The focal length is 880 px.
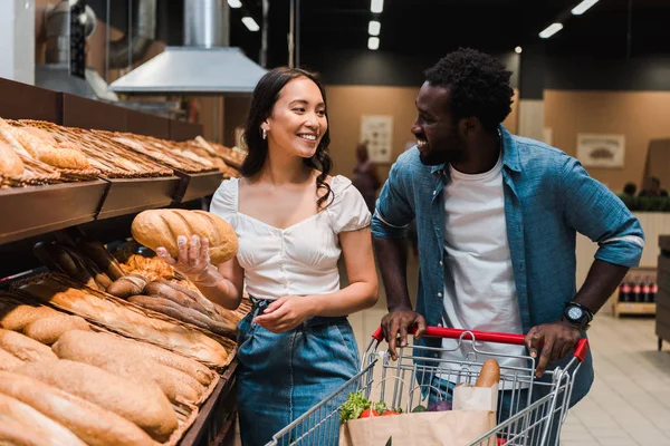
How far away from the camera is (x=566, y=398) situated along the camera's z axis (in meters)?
2.13

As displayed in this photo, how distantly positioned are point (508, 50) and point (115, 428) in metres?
8.91

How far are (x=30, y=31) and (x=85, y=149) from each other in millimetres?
3292

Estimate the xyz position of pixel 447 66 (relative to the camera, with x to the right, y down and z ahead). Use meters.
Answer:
(0.29, -0.41, 2.28)

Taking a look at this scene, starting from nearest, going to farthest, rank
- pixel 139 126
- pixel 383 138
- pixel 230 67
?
pixel 139 126, pixel 230 67, pixel 383 138

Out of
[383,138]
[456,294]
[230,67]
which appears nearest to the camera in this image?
[456,294]

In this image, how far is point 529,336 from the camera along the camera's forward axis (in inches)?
86.3

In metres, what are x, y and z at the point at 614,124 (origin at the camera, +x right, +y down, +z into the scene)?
(3.22, -1.14, 10.08)

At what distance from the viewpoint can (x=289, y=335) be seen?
103 inches

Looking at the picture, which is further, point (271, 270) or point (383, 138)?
point (383, 138)

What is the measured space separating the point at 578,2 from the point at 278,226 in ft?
27.8

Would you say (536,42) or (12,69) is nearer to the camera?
(12,69)

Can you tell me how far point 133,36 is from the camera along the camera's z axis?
10.9m

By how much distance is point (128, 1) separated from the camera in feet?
35.4

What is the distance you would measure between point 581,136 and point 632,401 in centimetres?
474

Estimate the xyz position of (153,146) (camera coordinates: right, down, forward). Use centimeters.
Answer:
(-91, -38, 439)

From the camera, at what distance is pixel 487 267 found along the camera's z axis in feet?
8.11

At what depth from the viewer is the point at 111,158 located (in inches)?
118

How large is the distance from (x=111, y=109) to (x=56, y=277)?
1.74 meters

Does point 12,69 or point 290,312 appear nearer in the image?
point 290,312

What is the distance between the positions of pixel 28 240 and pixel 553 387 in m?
2.03

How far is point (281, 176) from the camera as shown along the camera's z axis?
2.72 meters

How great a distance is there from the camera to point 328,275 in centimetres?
268
